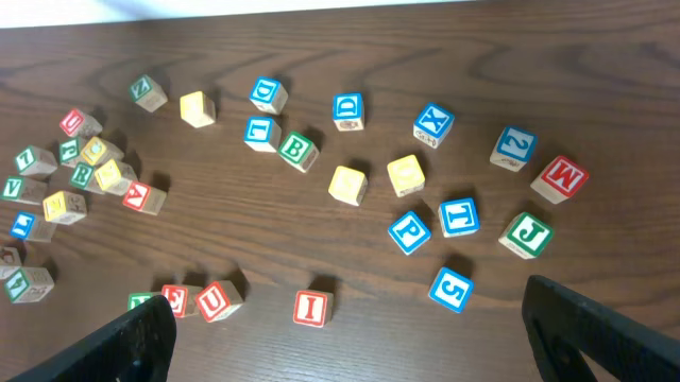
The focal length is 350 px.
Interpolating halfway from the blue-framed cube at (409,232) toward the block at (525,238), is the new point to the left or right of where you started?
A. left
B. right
B
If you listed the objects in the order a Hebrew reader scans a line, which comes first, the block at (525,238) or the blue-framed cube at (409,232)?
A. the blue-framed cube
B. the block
B
